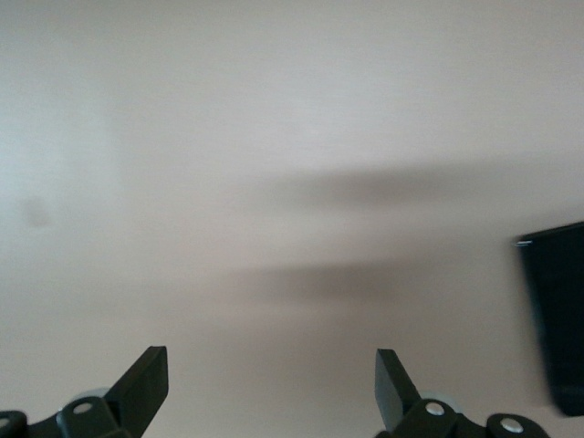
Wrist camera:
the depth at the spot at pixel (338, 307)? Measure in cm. Maybe 31.7 cm.
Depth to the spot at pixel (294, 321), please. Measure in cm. I'd say 32.7 cm.
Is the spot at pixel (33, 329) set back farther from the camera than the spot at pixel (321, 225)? Yes
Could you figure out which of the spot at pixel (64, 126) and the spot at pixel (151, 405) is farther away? Looks like the spot at pixel (64, 126).
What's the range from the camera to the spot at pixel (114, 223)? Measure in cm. 33.5 cm from the camera.
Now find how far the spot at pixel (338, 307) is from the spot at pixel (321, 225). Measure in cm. I'd say 7.6 cm.
